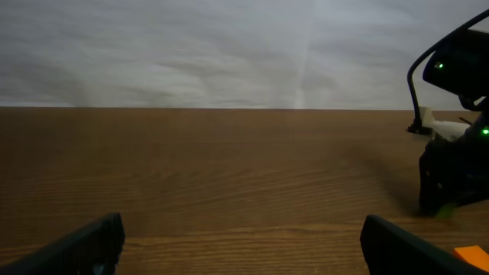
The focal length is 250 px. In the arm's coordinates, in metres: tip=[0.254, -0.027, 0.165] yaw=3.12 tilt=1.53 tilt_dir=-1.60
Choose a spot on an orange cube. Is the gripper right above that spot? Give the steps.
Orange cube: at (473, 254)
Where the gripper would land: below the image
Gap right in the image ≈ 0.202 m
Gap up in the image ≈ 0.072 m
Image right, in the arm's axes = (cos(yaw), sin(yaw)) = (cos(3.12), sin(3.12)) = (-1.000, 0.022)
Image up, in the arm's axes = (-sin(yaw), cos(yaw)) = (-0.022, -1.000)
Move = gap right × image right + gap up × image up = 0.202 × (-1.000, 0.022) + 0.072 × (-0.022, -1.000) = (-0.204, -0.068) m
Target = tip + move = (0.254, -0.027) + (-0.204, -0.068) = (0.050, -0.095) m
Length of the move = √((-0.204)² + (-0.068)²) = 0.215 m
Lined up (within 0.02 m)? 0.215 ≥ 0.02, so no
